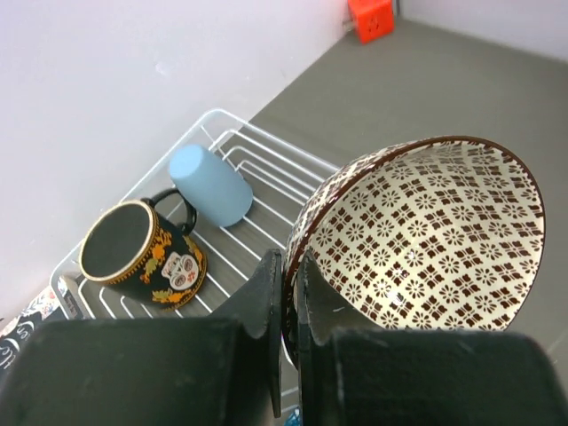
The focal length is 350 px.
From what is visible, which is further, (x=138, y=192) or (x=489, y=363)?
(x=138, y=192)

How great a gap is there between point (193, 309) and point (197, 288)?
0.029 meters

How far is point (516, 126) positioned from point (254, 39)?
0.393m

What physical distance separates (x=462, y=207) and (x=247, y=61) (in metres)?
0.483

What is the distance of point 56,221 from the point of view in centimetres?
49.9

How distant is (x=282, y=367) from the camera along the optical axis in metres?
0.082

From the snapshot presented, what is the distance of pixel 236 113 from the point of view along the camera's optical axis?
59.6cm

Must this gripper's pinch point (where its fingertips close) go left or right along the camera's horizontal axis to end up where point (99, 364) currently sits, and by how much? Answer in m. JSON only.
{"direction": "left", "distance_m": 0.019}

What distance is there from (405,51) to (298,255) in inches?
21.89

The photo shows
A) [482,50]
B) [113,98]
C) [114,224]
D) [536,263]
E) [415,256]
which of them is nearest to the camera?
[536,263]

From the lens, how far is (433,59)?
53.2 cm

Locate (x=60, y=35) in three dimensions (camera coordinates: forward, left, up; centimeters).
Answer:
(38.7, 25.7, 20.1)

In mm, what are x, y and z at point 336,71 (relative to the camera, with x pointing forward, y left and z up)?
(590, -83, 243)

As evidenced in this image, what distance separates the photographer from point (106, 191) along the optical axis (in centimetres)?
52.3

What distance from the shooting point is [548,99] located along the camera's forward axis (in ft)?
1.425

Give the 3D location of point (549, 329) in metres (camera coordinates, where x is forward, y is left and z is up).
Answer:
(0.322, -0.245, -0.109)

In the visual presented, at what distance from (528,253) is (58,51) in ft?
1.597

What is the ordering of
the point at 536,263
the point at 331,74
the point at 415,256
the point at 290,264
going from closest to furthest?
1. the point at 290,264
2. the point at 536,263
3. the point at 415,256
4. the point at 331,74

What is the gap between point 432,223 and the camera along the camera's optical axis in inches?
6.84

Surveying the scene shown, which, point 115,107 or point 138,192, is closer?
point 115,107

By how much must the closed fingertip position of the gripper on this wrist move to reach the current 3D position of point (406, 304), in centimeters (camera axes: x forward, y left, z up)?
(3.1, -6.1, -2.9)

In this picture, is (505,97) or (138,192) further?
(138,192)

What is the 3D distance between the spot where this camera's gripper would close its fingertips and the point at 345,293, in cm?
4.8

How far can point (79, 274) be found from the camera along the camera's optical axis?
55.6 cm

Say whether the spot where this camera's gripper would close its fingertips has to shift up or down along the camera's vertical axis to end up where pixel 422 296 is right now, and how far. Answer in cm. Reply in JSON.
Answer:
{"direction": "down", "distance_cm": 2.4}

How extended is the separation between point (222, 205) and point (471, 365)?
1.422 feet

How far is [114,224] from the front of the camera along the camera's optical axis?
39.6cm
